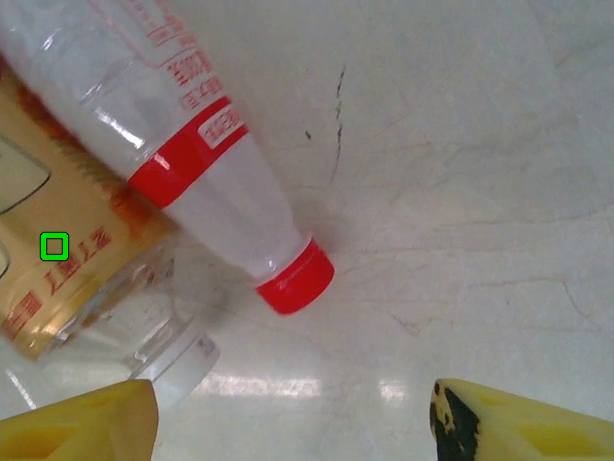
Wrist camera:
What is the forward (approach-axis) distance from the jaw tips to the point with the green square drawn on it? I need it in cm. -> Estimated 4 cm.
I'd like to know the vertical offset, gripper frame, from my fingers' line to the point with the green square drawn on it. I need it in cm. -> Looks like 2 cm up.
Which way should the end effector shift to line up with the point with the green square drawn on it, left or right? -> Left, I think.
